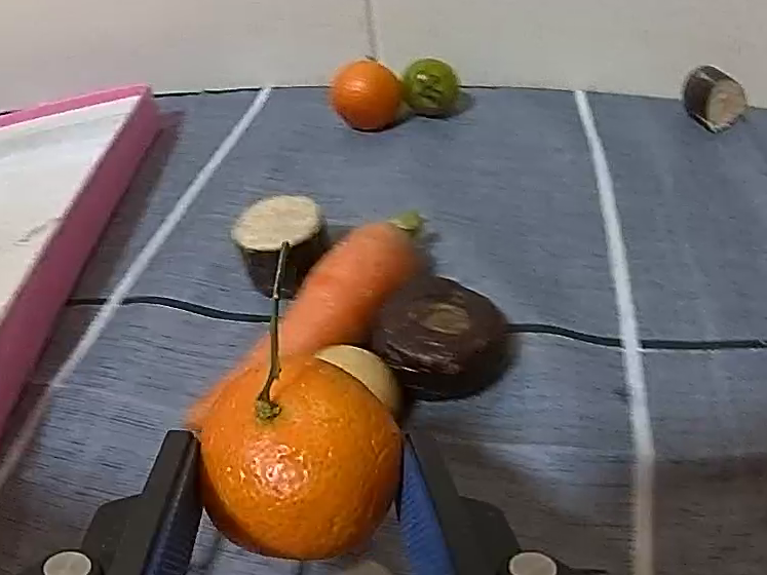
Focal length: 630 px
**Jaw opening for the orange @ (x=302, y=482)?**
approximately 3.5cm

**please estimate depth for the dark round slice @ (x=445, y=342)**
approximately 18.2cm

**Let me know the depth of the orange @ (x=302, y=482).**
approximately 10.0cm

